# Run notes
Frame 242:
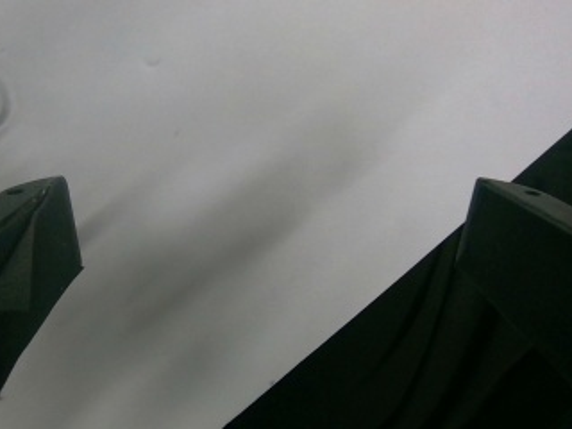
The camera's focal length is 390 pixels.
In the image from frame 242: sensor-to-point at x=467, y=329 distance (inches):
8.9
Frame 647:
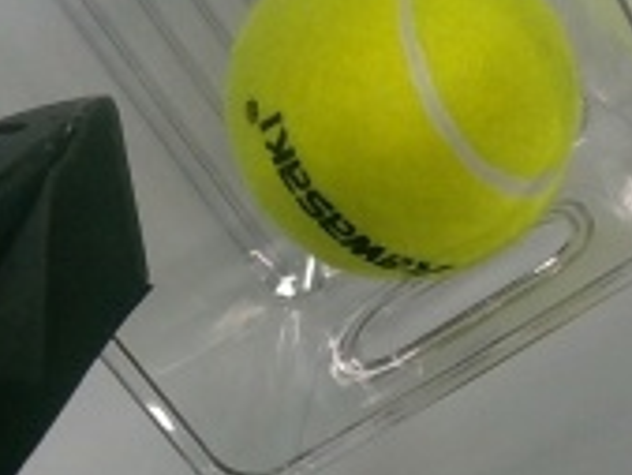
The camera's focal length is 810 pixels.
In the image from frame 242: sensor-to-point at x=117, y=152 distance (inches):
4.2
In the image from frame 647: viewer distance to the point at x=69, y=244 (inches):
3.3
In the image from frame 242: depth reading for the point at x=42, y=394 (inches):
4.5
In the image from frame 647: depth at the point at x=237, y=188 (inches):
7.9
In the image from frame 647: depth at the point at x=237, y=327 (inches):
8.4
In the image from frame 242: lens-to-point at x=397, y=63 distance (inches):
5.2
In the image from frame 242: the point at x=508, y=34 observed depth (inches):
5.7
